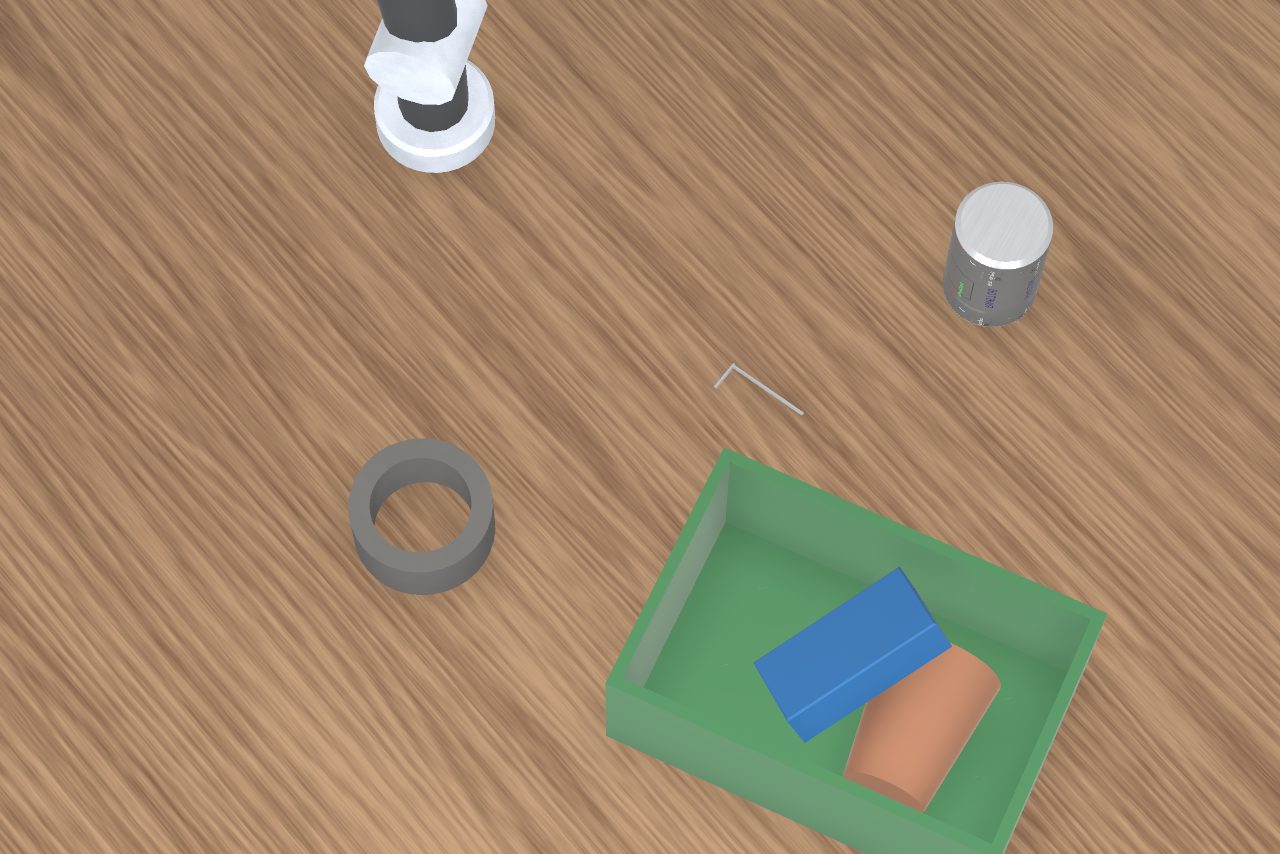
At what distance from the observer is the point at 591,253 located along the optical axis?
8.178 feet

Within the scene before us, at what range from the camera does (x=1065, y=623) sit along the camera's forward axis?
7.457 feet

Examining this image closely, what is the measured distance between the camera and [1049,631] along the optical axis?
90.54 inches

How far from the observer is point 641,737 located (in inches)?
90.48

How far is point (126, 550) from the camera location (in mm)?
2392

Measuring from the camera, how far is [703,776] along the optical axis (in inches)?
91.09

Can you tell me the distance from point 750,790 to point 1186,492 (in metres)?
0.42

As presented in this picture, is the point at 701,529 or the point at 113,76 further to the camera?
the point at 113,76

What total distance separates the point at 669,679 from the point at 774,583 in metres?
0.11

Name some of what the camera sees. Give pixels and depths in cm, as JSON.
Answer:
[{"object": "block", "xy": [852, 655], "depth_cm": 224.4}, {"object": "cup", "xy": [921, 727], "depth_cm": 225.0}]

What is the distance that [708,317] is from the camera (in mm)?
2471

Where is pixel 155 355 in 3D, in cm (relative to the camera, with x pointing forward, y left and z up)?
(245.6, 37.6, 5.6)

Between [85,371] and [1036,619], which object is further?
[85,371]

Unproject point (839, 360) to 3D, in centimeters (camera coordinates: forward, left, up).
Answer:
(245.7, -15.5, 5.2)

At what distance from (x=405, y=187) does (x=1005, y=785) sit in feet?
2.20

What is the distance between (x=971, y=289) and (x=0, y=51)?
81.0cm

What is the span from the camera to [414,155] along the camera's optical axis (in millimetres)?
2494
